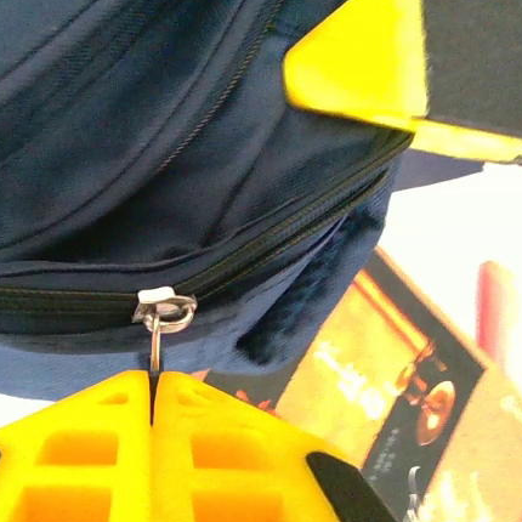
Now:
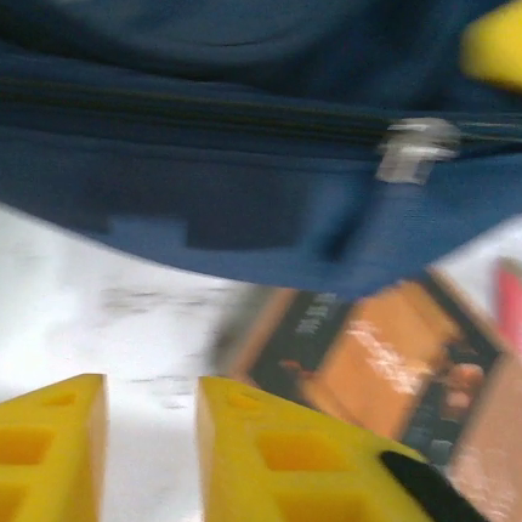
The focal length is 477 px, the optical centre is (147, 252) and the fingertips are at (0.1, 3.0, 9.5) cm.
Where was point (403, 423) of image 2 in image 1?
[370, 449]
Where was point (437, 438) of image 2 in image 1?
[409, 465]
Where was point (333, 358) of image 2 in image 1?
[297, 385]
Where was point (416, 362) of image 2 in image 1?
[383, 383]
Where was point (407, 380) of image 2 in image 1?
[373, 403]
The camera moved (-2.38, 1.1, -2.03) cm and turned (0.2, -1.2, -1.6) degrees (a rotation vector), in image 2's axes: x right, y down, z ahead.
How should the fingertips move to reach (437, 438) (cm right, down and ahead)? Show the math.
In image 1: (409, 465)
Lens distortion: small
Corrected for the turn = (409, 465) rotated by (-0.2, 1.2, 1.6) degrees = (416, 477)
Disparity in y = 477 - 438 = 39 px
Pixels from centre = 477 - 252 = 225 px
Depth = (focal length * move down - pixels from centre * move ahead) / disparity = (477 * 1.1 - 225 * (-2.03)) / 39 = (524.7 - (-456.75)) / 39 = 981.45 / 39 = 25.2 cm
Right of the camera: about 15.5 cm
Down from the camera: about 10.0 cm
Offset = (right, down, depth) - fingertips = (15.5, 10.0, 25.2) - (0.1, 3.0, 9.5) = (15.4, 7.0, 15.7) cm
Between the fingers? no
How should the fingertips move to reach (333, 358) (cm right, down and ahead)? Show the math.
In image 1: (297, 385)
Lens distortion: small
Corrected for the turn = (297, 385) rotated by (-0.2, 1.2, 1.6) degrees = (304, 392)
Disparity in y = 392 - 358 = 34 px
Pixels from centre = 392 - 252 = 140 px
Depth = (focal length * move down - pixels from centre * move ahead) / disparity = (477 * 1.1 - 140 * (-2.03)) / 34 = (524.7 - (-284.2)) / 34 = 808.9 / 34 = 23.8 cm
Right of the camera = (x - centre x) * depth / focal length = (333 - 147) * 23.8 / 477 = 9.3 cm
Down from the camera = (y - centre y) * depth / focal length = (358 - 252) * 23.8 / 477 = 5.3 cm
Offset = (right, down, depth) - fingertips = (9.3, 5.3, 23.8) - (0.1, 3.0, 9.5) = (9.2, 2.3, 14.3) cm
Between the fingers? no
